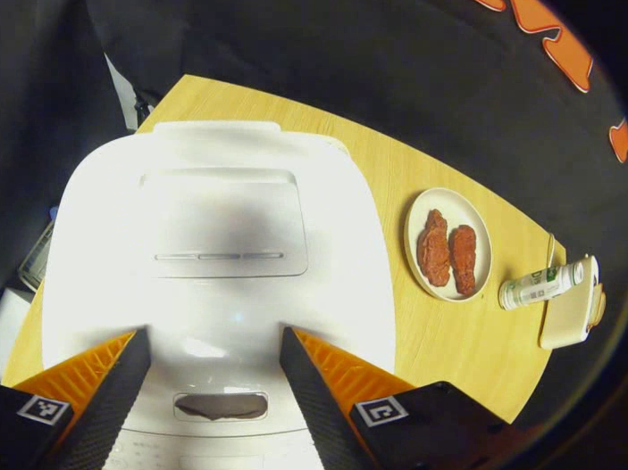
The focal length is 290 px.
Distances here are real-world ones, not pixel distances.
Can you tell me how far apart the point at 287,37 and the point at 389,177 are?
1.150 ft

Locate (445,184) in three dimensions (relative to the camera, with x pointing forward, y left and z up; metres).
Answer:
(0.508, -0.263, 0.102)

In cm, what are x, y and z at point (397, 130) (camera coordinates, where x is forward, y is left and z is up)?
(55.3, -19.1, 23.7)

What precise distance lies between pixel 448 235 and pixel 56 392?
503 mm

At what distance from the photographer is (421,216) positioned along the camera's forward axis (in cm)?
43.6

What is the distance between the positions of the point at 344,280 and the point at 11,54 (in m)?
0.74

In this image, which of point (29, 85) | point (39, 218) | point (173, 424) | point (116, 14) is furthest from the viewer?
point (39, 218)

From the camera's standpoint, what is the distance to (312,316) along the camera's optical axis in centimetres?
17.7

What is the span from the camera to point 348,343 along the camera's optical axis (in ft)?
0.58

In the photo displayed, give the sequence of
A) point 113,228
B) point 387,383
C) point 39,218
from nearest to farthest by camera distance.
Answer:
1. point 387,383
2. point 113,228
3. point 39,218

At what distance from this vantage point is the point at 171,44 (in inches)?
19.86

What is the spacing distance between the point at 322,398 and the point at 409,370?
0.32m

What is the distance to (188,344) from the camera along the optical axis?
14.8 cm

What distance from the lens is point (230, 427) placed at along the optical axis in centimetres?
13.7

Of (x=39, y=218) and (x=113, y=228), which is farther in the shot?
(x=39, y=218)

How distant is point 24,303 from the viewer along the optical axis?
1.607 ft

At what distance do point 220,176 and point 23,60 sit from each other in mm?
625

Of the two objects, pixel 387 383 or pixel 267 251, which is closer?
pixel 387 383

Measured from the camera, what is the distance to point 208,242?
174mm

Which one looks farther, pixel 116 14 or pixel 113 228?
pixel 116 14

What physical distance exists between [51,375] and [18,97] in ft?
2.27

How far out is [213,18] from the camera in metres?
0.41

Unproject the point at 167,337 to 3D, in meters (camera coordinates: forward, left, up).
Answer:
(0.145, 0.083, -0.073)
